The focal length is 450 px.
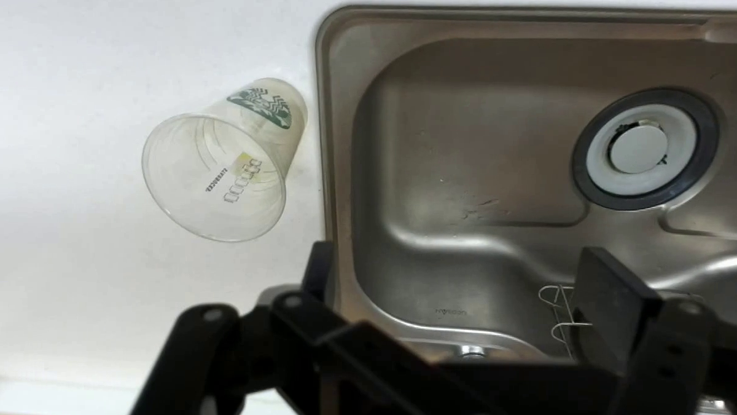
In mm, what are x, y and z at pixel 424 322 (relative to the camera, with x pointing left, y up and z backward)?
(-74, -152, -592)

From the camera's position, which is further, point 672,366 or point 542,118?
point 542,118

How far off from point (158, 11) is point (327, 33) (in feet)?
0.475

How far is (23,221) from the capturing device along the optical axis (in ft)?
1.744

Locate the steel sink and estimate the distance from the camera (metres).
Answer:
(457, 109), 0.600 metres

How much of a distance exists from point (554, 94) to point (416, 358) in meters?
0.572

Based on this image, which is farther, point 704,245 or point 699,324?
point 704,245

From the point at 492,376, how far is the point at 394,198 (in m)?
0.585

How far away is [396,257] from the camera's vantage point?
0.672 m

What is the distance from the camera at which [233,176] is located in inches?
15.09

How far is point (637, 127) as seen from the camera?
625 mm

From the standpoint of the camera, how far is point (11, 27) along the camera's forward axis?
41.1 centimetres

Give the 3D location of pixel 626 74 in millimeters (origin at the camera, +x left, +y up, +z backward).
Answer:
(-322, 166, -561)

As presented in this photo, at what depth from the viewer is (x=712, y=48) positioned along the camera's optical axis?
0.531 metres

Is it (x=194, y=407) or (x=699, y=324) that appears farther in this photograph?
(x=699, y=324)

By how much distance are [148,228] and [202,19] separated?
24.9 cm

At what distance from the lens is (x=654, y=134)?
0.628 meters

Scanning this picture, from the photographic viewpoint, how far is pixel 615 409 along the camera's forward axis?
73 millimetres
